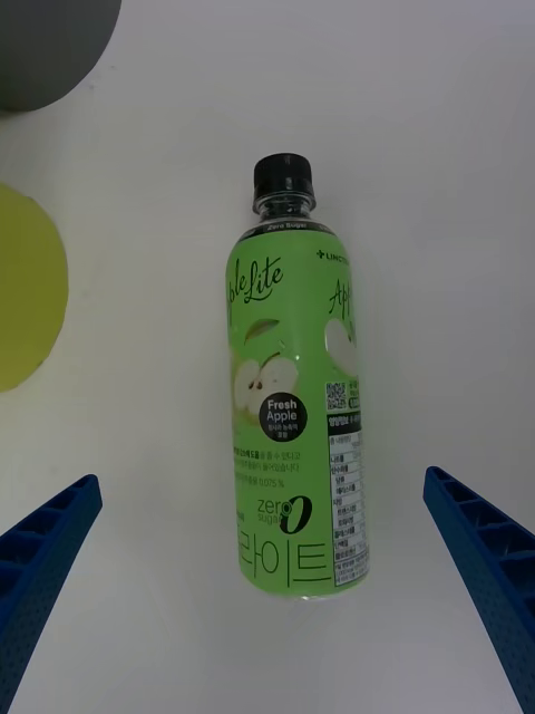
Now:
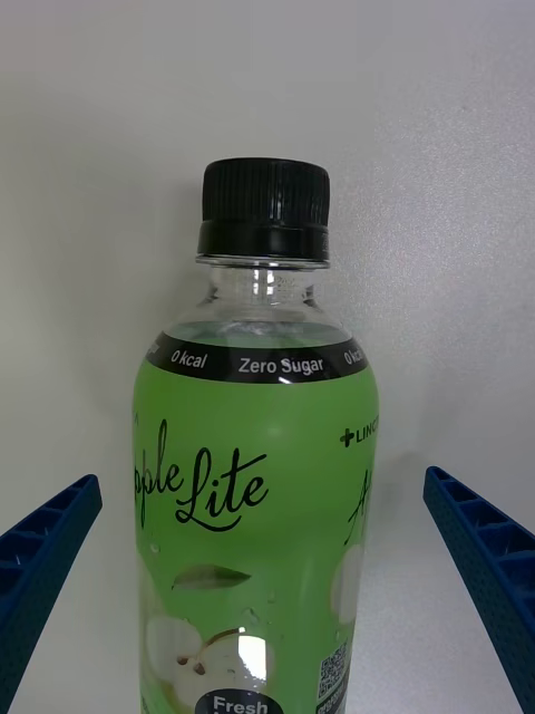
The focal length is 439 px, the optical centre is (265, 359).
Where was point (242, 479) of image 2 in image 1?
[271, 270]
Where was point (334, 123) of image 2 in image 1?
[324, 154]
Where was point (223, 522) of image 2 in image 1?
[264, 294]
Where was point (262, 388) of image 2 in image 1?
[277, 233]
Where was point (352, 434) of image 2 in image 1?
[323, 253]
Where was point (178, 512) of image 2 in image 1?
[245, 298]
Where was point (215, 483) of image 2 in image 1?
[259, 276]
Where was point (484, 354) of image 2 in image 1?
[427, 249]
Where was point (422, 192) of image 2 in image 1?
[374, 174]
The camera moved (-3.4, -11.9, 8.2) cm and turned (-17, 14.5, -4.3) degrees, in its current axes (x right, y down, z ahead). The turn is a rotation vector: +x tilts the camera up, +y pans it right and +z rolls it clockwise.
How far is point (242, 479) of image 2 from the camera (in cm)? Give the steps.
Same point in image 1: (271, 270)
Lens distortion: small
Corrected for the turn = (271, 270) rotated by (17, -14.5, 4.3) degrees = (164, 112)
Parallax in y = 112 - 479 = -367 px
Pixels from centre = 112 - 359 = -247 px
Depth = (focal length * move down - pixels from centre * move ahead) / parallax = (439 * (-11.9) - (-247) * 8.2) / (-367) = (-5224.1 - (-2025.4)) / (-367) = -3198.7 / (-367) = 8.7 cm
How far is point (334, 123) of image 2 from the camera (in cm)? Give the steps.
Same point in image 1: (324, 154)
Lens distortion: small
Corrected for the turn = (324, 154) rotated by (17, -14.5, 4.3) degrees = (236, -32)
Parallax in y = -32 - 123 = -155 px
Pixels from centre = -32 - 359 = -391 px
Depth = (focal length * move down - pixels from centre * move ahead) / parallax = (439 * (-11.9) - (-391) * 8.2) / (-155) = (-5224.1 - (-3206.2)) / (-155) = -2017.9 / (-155) = 13.0 cm
